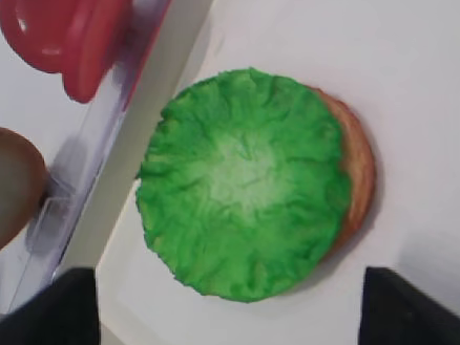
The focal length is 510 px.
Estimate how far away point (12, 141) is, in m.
0.32
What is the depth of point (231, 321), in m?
0.28
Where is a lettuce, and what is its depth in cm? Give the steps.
Pixel: (243, 212)
Edges: (147, 147), (343, 225)
Apparent size = sqrt((343 - 147)**2 + (225 - 147)**2) = 211 px
Real size ~ 10.1 cm
Depth = focal length * real size / apparent size = 510 * 10.1 / 211 = 24.4 cm
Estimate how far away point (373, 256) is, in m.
0.24
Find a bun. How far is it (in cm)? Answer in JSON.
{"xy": [359, 167], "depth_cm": 23.2}
